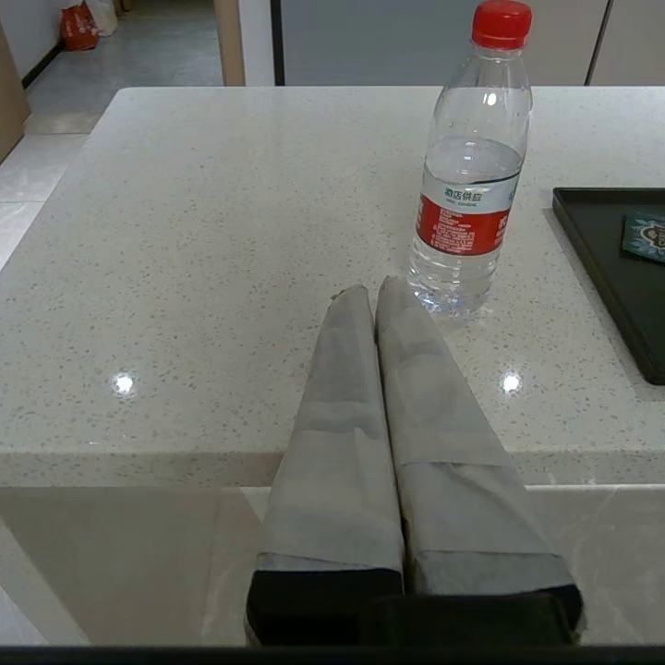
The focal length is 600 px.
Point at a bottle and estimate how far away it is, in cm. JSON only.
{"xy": [483, 104], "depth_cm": 36.1}
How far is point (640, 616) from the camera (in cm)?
108.8
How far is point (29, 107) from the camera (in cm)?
245.6
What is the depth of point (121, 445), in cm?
37.5
